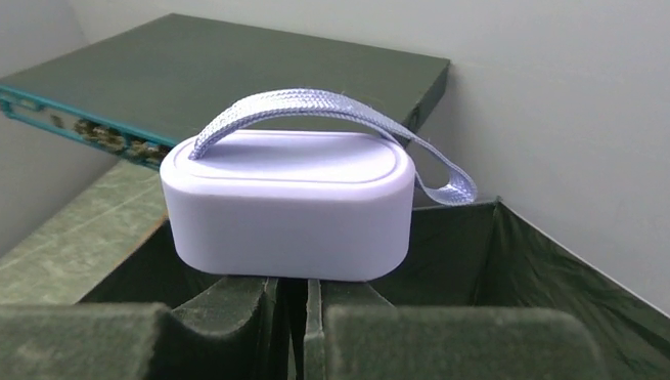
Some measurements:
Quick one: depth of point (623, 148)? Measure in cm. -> about 49.4 cm
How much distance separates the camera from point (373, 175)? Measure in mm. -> about 90 mm
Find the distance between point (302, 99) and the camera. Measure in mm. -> about 97 mm
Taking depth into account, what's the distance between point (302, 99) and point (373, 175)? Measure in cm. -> about 2.4 cm
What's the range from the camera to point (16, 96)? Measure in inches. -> about 18.4 in
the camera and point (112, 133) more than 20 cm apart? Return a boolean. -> true
